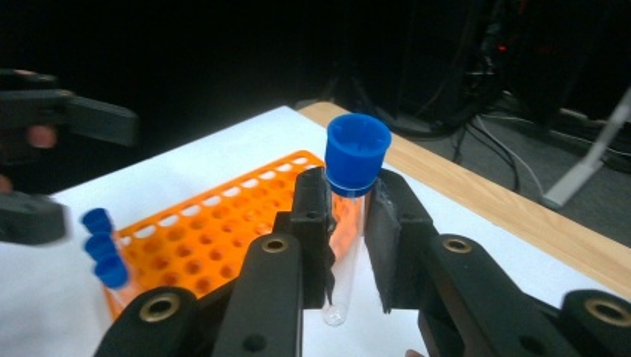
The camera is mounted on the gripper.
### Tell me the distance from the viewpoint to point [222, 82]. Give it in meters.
approx. 1.238 meters

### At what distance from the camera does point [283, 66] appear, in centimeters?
approx. 144.4 centimeters

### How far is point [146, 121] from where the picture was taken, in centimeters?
approx. 105.8 centimeters

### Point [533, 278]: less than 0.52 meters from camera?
yes

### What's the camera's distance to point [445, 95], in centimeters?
approx. 149.0 centimeters

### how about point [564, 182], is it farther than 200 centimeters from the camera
no

